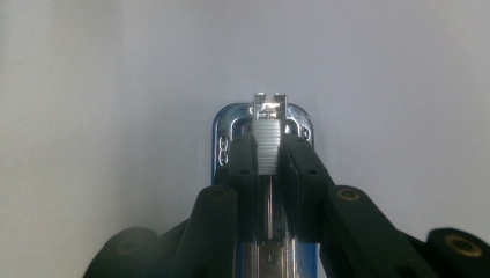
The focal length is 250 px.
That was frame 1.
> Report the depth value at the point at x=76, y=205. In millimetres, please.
140
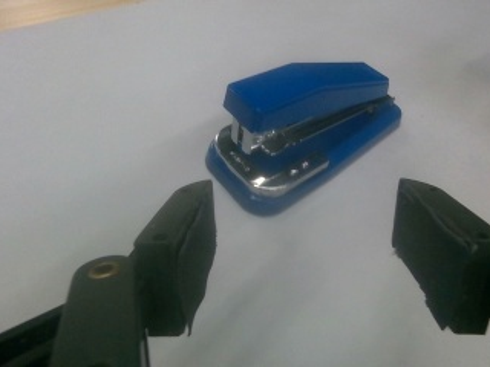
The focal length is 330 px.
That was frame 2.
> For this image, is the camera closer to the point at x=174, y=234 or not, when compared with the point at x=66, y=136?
Yes.
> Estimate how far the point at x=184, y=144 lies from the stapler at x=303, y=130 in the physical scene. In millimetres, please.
72
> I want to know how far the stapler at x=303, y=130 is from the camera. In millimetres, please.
178
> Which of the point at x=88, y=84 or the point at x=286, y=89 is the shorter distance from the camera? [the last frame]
point at x=286, y=89
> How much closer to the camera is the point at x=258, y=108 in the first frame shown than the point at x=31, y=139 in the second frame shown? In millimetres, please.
94
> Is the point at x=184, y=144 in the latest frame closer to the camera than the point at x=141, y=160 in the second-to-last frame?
No.
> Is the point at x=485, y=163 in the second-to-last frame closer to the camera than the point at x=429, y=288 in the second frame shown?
No.
